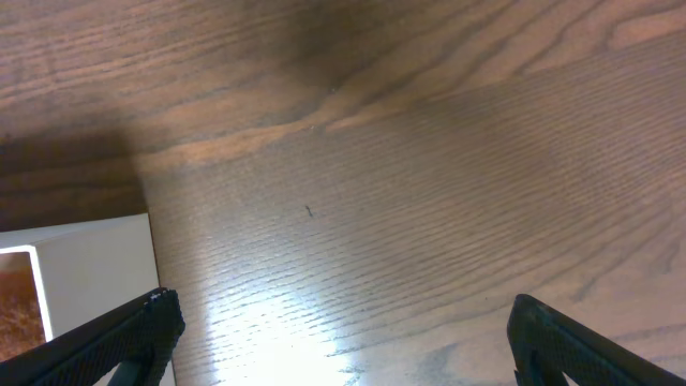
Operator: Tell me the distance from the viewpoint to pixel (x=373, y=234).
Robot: I'd estimate 25.6 cm.
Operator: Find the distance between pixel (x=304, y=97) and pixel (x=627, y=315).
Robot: Approximately 30.2 cm.
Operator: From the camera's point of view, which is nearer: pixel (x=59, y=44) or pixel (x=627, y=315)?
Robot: Pixel (x=59, y=44).
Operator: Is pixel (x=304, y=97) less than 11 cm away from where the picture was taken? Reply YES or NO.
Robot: NO
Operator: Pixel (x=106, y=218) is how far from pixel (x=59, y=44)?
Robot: That's roughly 12.3 cm.
